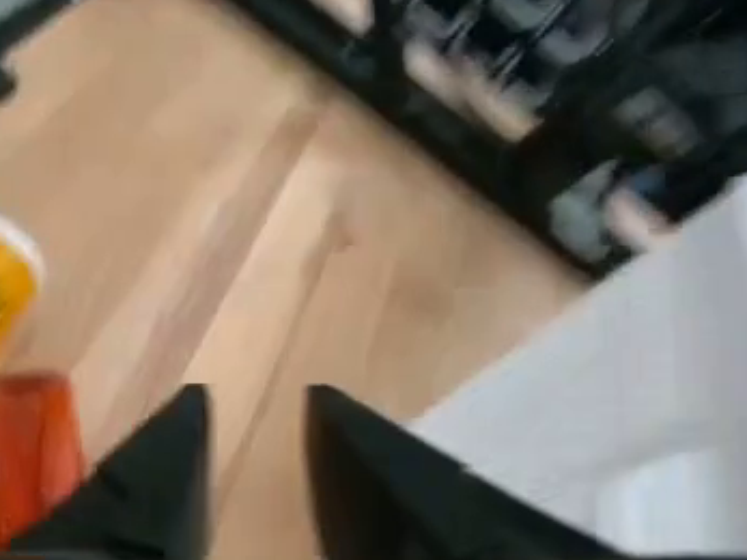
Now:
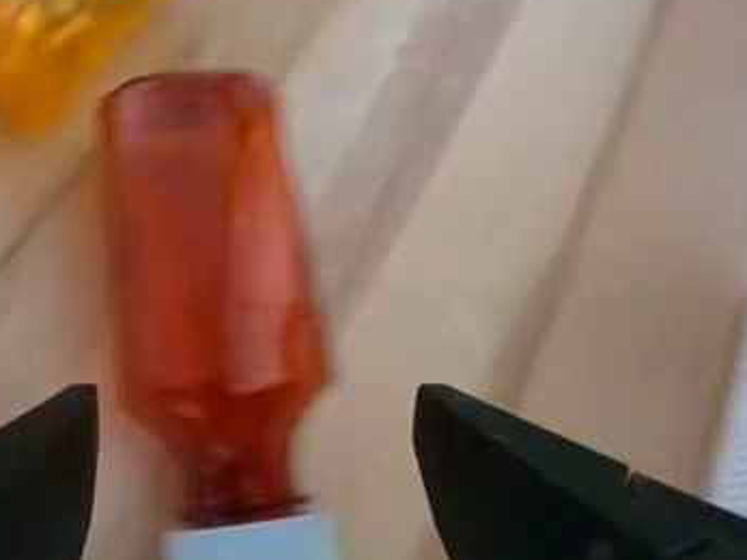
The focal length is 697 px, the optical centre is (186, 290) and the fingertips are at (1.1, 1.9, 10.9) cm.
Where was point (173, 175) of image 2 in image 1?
[11, 436]
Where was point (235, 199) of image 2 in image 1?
[44, 448]
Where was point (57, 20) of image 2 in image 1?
out of view
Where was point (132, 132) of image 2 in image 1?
out of view
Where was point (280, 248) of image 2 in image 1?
[68, 471]
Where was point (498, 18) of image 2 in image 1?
[206, 314]
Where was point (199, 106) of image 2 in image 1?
[25, 398]
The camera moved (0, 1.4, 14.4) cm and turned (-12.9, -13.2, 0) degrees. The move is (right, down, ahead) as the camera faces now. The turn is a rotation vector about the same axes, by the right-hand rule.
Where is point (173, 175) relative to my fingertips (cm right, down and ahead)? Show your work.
In image 1: (11, 436)
Lens distortion: small
Without the rotation = (11, 436) rotated by (12.9, 13.2, 0) degrees = (178, 274)
Disparity in y = 274 − 175 = 99 px
Pixels from centre = 274 − 290 = -16 px
Depth = (focal length × move down − pixels from centre × move ahead) ÷ disparity = (697 × 1.4 − (-16) × 14.4) ÷ 99 = (975.8 − (-230.4)) ÷ 99 = 1206.2 ÷ 99 = 12.2 cm
Right of the camera = (x − centre x) × depth ÷ focal length = (173 − 186) × 12.2 ÷ 697 = -0.2 cm
Down from the camera = (y − centre y) × depth ÷ focal length = (175 − 290) × 12.2 ÷ 697 = -2.0 cm
Offset = (right, down, depth) − fingertips = (-0.2, -2.0, 12.2) − (1.1, 1.9, 10.9) = (-1.3, -3.9, 1.3) cm
Is that point where the fingertips would close? no
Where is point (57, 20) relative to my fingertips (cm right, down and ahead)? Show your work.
In image 1: out of view, so can't triangulate
Depth ≈ 13.9 cm
Right of the camera = (x − centre x) × depth ÷ focal length = (57 − 186) × 13.9 ÷ 697 = -2.6 cm
Down from the camera = (y − centre y) × depth ÷ focal length = (20 − 290) × 13.9 ÷ 697 = -5.4 cm
Offset = (right, down, depth) − fingertips = (-2.6, -5.4, 13.9) − (1.1, 1.9, 10.9) = (-3.7, -7.3, 3.0) cm
Is that point where the fingertips would close? no
